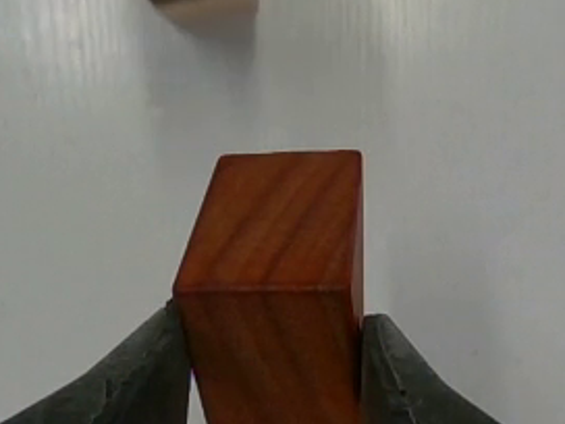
The Euclidean distance from point 391,296 to the reddish-brown block seen at 277,302 measures 5 in.
Looking at point 545,181 and the reddish-brown block seen at 277,302, the one further back is point 545,181.
Looking through the camera, point 339,17 is about 10 in away.
Point 198,159 has a depth from the camera of 11 in.
Measured from the camera, the farther of point 106,65 and point 399,373 is point 106,65.
